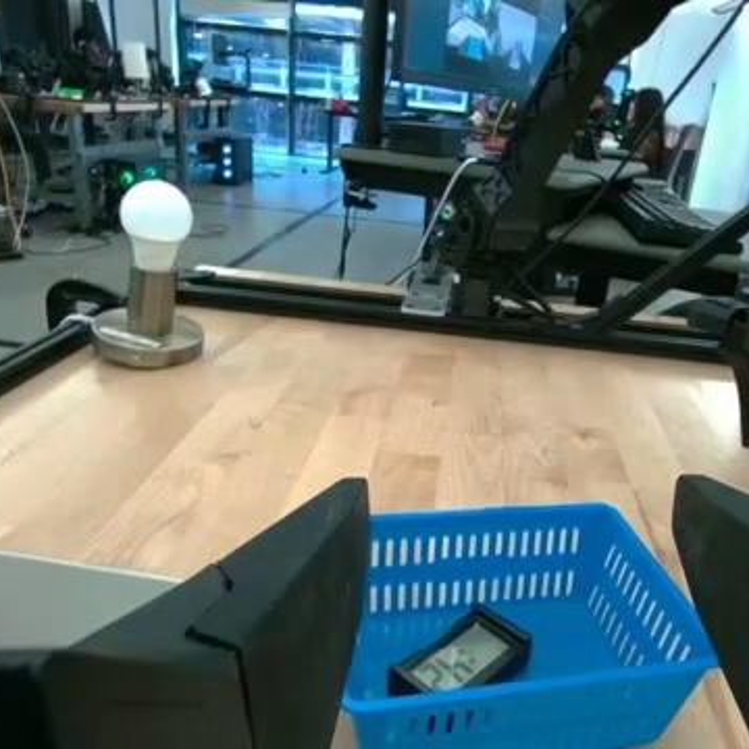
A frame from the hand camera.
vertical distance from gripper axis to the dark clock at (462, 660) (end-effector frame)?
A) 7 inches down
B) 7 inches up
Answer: A)
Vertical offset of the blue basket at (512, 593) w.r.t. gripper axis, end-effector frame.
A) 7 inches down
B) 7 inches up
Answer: A)
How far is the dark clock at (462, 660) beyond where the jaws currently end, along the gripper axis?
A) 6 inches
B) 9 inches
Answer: A)
